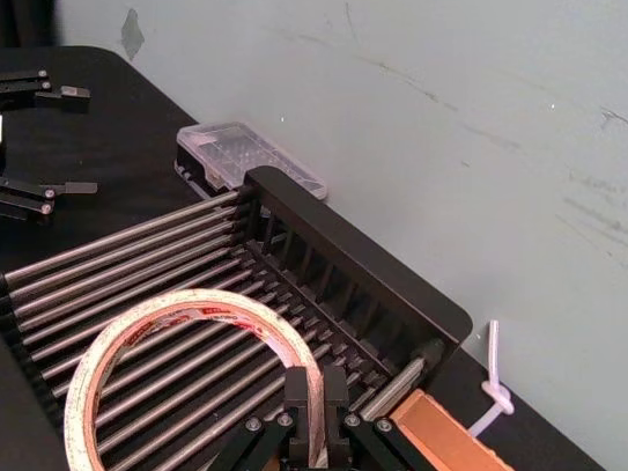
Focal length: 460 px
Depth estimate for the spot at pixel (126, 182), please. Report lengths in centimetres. 47.8 cm.
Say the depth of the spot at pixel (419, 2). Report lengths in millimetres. Depth: 344 mm.
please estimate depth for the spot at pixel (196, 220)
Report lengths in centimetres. Approximately 35.7 cm.
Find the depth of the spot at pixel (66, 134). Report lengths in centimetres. 52.2 cm from the camera.
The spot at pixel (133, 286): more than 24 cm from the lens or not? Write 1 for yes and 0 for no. 1
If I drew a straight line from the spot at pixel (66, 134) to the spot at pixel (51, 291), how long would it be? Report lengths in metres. Looks like 0.300 m.
